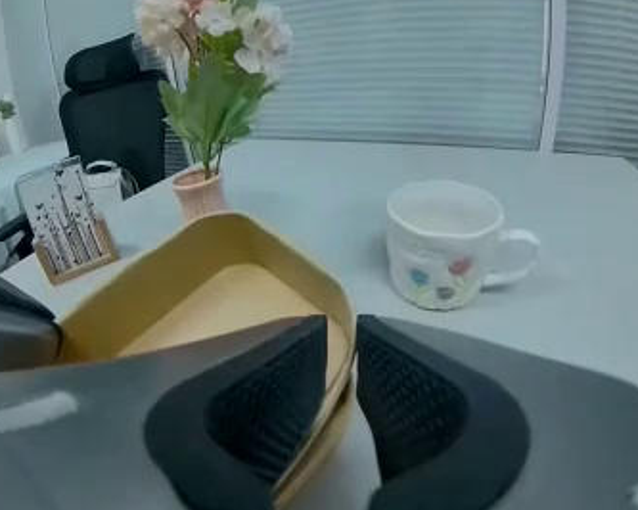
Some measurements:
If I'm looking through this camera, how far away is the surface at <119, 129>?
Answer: 862 millimeters
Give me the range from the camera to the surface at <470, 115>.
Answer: 546 millimeters
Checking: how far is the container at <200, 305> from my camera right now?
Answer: 168 millimeters
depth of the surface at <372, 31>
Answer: 511 millimeters
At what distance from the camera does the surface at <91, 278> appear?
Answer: 333 millimeters
